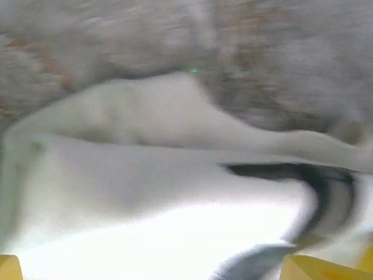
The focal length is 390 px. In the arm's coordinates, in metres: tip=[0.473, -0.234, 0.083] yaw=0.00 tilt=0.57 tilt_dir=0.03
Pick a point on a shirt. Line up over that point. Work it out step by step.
Shirt: at (149, 220)
Where the gripper would land: (80, 195)
Offset right in the image: about 0.020 m
Offset up in the image: about -0.013 m
Image right, in the arm's axes = (cos(yaw), sin(yaw)) = (cos(0.00), sin(0.00)) = (1.000, 0.000)
Image up, in the arm's axes = (-sin(yaw), cos(yaw)) = (0.000, 1.000)
Move = offset right * image right + offset up * image up = 0.020 * (1.000, 0.000) + (-0.013) * (0.000, 1.000) = (0.020, -0.013) m
New position = tip + move = (0.473, -0.234) + (0.020, -0.013) = (0.493, -0.247) m
Length of the move = sqrt(0.020^2 + (-0.013)^2) = 0.024 m
Already lined up (within 0.02 m)? 0.024 >= 0.02, so no
